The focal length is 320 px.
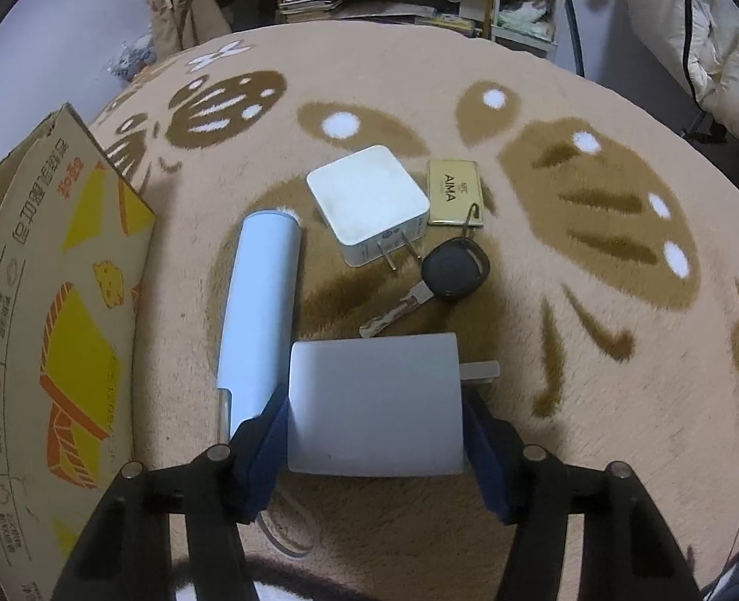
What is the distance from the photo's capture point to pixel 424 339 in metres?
0.104

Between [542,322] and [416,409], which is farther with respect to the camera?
[542,322]

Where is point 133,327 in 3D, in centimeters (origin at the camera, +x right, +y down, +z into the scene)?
(-13.4, 1.4, 14.2)

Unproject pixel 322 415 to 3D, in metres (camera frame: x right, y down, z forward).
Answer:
(-0.016, 0.038, 0.098)

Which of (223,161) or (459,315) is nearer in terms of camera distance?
(459,315)

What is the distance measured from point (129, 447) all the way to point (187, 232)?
12.6 cm

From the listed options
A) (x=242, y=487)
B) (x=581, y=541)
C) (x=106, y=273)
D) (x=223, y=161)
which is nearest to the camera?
(x=242, y=487)

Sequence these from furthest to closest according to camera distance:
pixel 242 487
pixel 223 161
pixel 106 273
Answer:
pixel 223 161 > pixel 106 273 > pixel 242 487

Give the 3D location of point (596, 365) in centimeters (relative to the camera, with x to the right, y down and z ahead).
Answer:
(10.6, 2.9, 11.7)

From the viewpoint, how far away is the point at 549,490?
5.5cm

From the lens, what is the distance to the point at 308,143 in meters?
0.179

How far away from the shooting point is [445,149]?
17.1 cm

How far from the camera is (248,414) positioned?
104mm

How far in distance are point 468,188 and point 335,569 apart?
7.65 inches

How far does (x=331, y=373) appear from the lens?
0.103 m

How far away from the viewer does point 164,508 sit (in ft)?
0.184

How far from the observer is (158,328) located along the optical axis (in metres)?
0.143

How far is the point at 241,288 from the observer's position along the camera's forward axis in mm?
124

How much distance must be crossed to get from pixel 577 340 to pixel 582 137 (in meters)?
0.159

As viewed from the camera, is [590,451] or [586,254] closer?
[590,451]

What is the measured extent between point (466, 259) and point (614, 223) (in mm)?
107

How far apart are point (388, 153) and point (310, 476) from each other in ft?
0.503

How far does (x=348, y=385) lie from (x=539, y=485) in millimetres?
66
